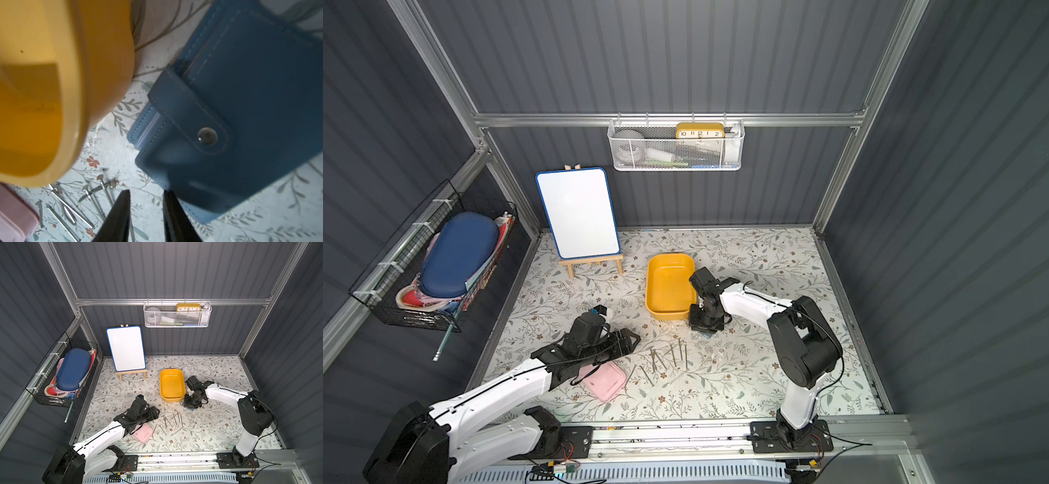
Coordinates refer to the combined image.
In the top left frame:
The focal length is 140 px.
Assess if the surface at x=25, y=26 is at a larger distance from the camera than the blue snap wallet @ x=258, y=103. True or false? True.
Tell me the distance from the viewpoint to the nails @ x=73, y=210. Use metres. 0.173 m.
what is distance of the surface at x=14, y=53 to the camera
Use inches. 4.2 in.
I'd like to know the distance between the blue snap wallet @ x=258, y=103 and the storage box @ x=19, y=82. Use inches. 7.2 in.
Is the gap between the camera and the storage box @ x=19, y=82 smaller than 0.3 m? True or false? True.
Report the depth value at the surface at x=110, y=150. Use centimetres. 12.6 cm.
